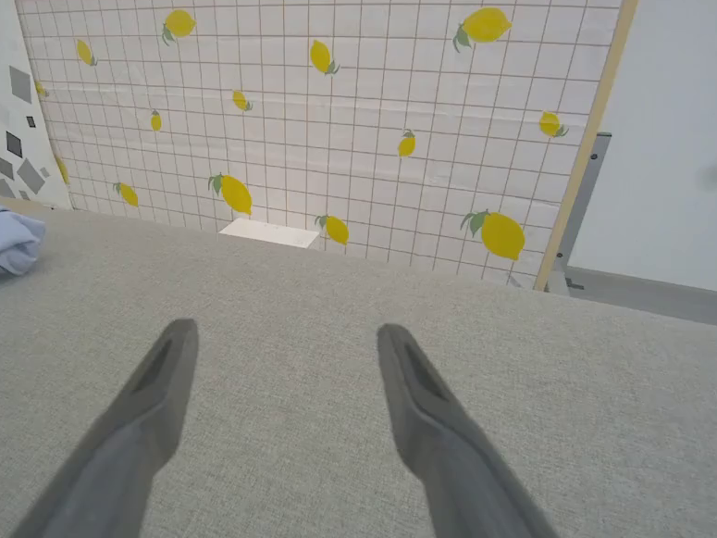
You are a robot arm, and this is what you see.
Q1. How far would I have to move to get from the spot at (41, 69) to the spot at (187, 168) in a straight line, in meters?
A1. 0.464

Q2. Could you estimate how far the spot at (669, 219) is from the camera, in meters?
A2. 1.046

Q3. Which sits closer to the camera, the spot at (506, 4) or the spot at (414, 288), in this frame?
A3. spot at (414, 288)

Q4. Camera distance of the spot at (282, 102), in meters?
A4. 0.937

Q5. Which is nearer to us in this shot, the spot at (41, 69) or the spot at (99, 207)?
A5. spot at (41, 69)

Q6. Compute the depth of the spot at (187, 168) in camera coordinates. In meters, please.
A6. 1.073

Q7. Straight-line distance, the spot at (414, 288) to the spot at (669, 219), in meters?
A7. 0.835

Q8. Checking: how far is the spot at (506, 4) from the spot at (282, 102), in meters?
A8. 0.419

